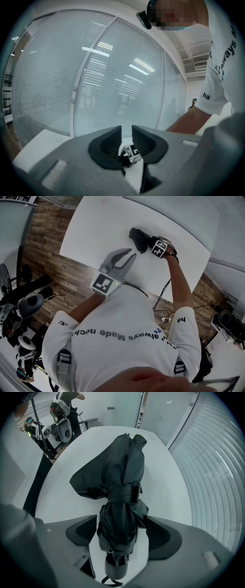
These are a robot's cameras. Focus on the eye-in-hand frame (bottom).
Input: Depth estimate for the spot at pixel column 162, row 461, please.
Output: 222 mm
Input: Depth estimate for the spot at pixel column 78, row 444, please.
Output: 216 mm
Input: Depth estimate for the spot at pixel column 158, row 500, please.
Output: 163 mm
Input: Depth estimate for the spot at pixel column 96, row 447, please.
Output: 210 mm
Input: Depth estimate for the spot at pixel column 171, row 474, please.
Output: 202 mm
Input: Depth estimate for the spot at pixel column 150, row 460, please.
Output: 214 mm
